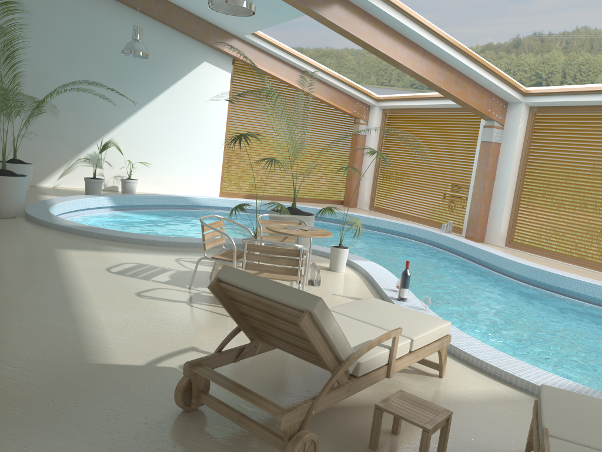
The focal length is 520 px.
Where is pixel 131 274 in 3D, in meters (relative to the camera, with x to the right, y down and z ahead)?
(-1.83, 0.52, 5.63)

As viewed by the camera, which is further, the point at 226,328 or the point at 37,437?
the point at 226,328

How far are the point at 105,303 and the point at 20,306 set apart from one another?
2.17 feet

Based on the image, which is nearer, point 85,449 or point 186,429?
point 85,449

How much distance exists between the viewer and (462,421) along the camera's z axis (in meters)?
3.25

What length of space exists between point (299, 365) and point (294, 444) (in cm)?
138

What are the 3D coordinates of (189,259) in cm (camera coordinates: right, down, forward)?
(-143, 42, 665)

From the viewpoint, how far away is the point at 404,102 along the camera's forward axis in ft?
46.2

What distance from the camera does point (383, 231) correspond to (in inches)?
515

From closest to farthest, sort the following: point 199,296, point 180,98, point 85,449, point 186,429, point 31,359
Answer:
point 85,449
point 186,429
point 31,359
point 199,296
point 180,98

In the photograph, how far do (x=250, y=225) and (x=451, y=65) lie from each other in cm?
533

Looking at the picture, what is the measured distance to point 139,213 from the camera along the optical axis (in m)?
11.5

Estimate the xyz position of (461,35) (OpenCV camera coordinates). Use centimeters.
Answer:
(586, -696, 1908)

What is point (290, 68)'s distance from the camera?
1399 cm

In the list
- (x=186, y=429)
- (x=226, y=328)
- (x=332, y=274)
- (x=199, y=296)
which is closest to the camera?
(x=186, y=429)

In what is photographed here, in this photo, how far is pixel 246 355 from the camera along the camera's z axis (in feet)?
10.4

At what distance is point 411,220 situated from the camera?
1403cm

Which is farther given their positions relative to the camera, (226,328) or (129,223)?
(129,223)

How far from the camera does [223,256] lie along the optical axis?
541 centimetres

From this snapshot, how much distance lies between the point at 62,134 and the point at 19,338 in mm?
9437

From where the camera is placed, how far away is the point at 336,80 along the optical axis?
14361 mm

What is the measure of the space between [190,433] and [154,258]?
3966mm

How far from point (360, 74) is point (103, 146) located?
38.1 feet
